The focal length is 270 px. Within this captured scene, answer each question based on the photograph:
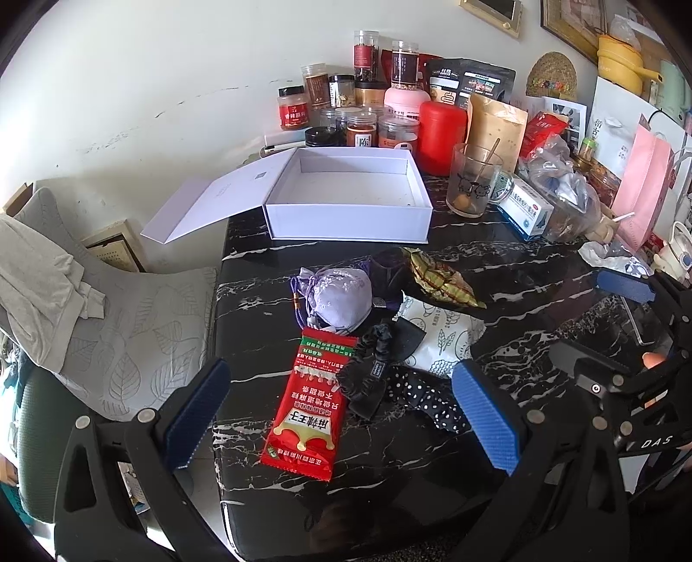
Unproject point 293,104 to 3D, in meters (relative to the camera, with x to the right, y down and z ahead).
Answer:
(-0.114, -0.404, 0.516)

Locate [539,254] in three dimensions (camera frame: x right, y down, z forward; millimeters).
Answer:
(333, -40, 359)

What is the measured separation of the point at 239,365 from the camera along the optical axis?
25.1 cm

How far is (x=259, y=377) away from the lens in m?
0.242

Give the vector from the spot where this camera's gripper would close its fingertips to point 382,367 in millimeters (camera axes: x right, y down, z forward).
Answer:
(34, 40, 80)

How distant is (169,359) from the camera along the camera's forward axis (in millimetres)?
540

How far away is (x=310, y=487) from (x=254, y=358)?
14.2 centimetres

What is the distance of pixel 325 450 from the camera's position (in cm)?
18.9

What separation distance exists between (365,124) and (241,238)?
32.9cm

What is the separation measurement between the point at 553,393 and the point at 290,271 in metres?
0.360

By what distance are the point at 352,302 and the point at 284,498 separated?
19.7 centimetres

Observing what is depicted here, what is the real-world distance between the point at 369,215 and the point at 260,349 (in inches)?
8.43

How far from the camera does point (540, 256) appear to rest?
356mm

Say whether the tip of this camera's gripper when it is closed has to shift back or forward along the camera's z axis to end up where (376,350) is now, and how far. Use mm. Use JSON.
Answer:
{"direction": "forward", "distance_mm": 87}

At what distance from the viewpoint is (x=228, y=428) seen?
0.204 m

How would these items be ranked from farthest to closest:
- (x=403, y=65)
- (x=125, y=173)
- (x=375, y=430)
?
1. (x=125, y=173)
2. (x=403, y=65)
3. (x=375, y=430)

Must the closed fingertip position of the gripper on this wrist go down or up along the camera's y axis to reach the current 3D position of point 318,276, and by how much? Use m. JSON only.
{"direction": "up", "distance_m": 0.036}

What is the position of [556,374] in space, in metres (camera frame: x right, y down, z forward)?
(0.251, 0.113, 0.221)

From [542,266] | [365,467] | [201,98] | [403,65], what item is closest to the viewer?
[365,467]

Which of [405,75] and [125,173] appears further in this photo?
[125,173]

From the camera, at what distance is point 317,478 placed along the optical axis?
6.95 inches

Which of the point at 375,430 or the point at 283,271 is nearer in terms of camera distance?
the point at 375,430

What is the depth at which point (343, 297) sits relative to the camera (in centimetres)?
25.8

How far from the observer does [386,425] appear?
209 mm

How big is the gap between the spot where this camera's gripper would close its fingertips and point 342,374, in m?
0.095

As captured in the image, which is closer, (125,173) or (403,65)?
(403,65)

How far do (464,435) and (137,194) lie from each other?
92.9 cm
